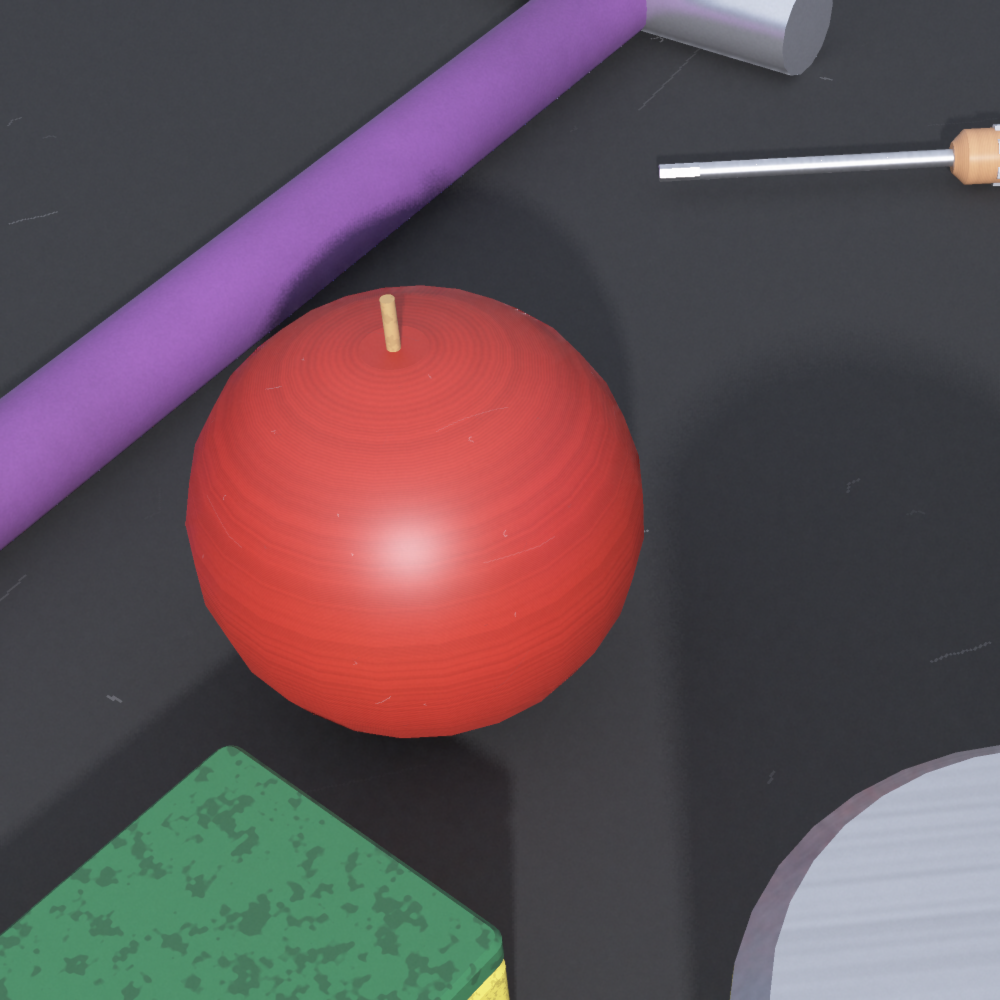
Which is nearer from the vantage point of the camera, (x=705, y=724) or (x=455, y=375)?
(x=455, y=375)

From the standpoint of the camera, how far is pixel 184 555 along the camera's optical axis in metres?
0.392

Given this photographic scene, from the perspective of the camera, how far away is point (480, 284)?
45.2cm

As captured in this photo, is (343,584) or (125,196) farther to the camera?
(125,196)

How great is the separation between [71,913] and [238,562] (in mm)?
63

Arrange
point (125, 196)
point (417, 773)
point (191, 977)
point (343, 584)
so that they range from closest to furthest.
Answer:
point (191, 977) → point (343, 584) → point (417, 773) → point (125, 196)

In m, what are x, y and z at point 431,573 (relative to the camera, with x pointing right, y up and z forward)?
(-0.011, -0.012, 0.302)

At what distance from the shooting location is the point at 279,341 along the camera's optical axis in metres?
0.328

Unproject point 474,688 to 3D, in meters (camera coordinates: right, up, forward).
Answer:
(-0.004, -0.032, 0.315)

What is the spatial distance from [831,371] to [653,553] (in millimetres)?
69

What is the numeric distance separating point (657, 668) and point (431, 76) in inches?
7.44

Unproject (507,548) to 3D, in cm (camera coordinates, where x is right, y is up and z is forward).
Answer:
(0.1, -0.8, 30.5)

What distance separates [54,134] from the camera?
0.515 m

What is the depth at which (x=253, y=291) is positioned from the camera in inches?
16.68

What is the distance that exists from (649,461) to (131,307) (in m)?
0.119

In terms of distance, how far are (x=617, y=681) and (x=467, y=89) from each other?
0.181m

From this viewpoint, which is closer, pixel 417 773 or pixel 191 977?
pixel 191 977

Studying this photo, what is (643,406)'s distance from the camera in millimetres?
416

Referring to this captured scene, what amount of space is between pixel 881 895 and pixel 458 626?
0.125 m

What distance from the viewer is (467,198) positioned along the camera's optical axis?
0.479m

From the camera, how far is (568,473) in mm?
311

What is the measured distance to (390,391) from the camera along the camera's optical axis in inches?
12.15

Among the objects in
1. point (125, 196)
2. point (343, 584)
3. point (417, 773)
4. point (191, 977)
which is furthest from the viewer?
point (125, 196)
